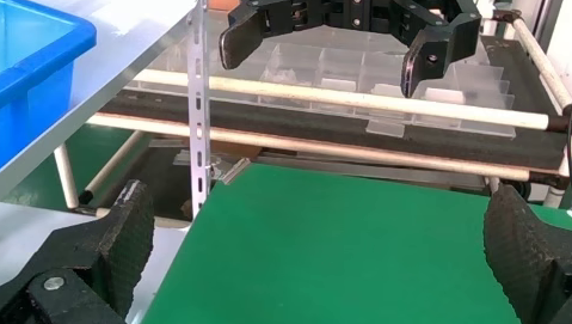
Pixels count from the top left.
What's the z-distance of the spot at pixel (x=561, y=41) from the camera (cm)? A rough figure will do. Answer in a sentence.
I'd estimate 156 cm.
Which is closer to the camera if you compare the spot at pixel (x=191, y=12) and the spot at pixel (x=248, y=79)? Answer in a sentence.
I'd say the spot at pixel (x=191, y=12).
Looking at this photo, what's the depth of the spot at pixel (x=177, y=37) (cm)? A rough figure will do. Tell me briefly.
Around 59 cm.
